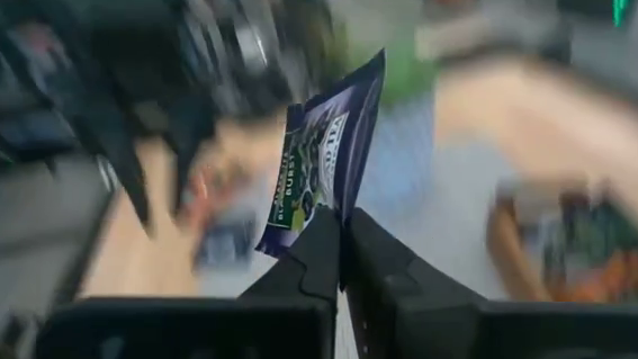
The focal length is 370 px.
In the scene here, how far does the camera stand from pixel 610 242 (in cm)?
28.7

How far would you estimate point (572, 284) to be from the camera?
267 mm

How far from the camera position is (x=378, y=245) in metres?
0.082

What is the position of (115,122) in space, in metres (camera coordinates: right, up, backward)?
(-0.121, 0.034, -0.210)

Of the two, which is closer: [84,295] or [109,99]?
[109,99]

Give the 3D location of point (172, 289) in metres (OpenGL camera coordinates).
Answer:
(-0.146, -0.109, -0.359)

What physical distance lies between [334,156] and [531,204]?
274 millimetres

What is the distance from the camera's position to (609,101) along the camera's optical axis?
505 mm

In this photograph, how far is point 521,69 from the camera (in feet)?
2.057

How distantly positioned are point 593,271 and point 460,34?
603mm

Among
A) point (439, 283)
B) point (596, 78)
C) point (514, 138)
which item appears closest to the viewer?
point (439, 283)

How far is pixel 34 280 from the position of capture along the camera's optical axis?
1.416m

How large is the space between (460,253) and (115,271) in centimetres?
35.6

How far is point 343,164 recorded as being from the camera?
0.110 m

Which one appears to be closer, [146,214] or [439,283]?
[439,283]

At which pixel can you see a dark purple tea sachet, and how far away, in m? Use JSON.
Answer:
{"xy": [323, 160], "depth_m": 0.123}

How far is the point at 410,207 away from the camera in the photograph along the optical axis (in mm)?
403
